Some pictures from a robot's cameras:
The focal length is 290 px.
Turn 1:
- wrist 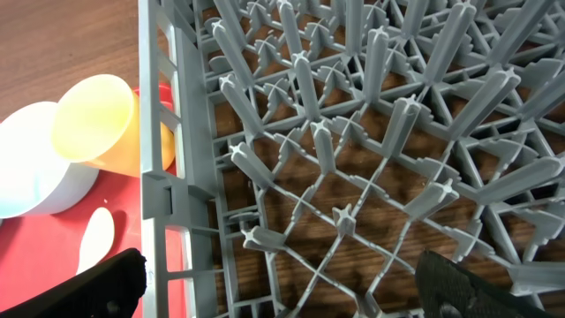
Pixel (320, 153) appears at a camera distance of eight inches.
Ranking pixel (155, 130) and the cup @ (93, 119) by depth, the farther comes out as the cup @ (93, 119).
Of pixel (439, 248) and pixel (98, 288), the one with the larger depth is pixel (439, 248).
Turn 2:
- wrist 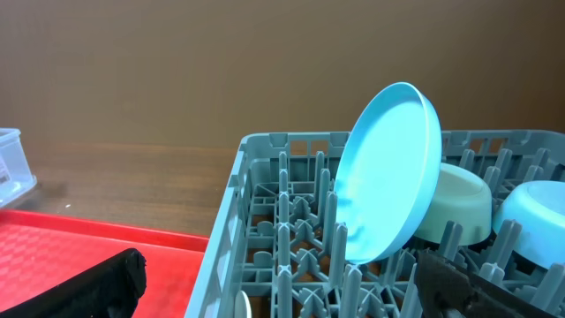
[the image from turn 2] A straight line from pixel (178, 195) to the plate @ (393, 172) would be fourteen inches long.
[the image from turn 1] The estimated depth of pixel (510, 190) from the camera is seven inches.
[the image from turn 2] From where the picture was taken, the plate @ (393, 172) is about twelve inches away.
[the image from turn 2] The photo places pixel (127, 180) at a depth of twenty-one inches.
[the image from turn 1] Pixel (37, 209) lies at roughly ten inches from the camera.
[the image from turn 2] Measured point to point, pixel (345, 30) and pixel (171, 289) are twenty inches apart.
